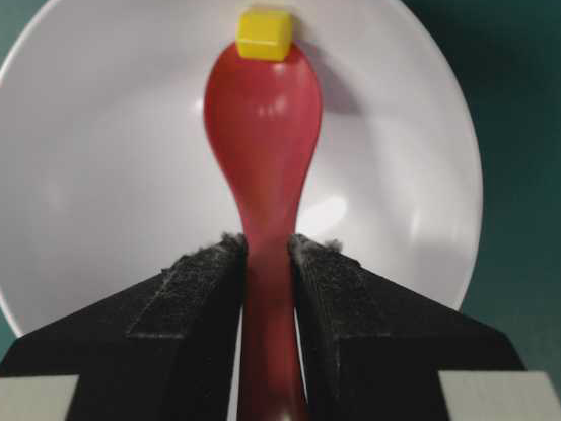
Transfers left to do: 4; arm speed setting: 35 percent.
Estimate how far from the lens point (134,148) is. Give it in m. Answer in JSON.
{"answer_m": 0.243}
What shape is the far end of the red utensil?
It is a rounded oval that narrows into the handle.
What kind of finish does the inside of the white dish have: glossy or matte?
Glossy, with bright reflections
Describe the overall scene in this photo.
A black gripper holds a red, spoon-like utensil over a round white dish. A small yellow block is at the rounded end of the utensil. The dish sits on a dark green surface.
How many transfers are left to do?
There are 4 transfers left to do.
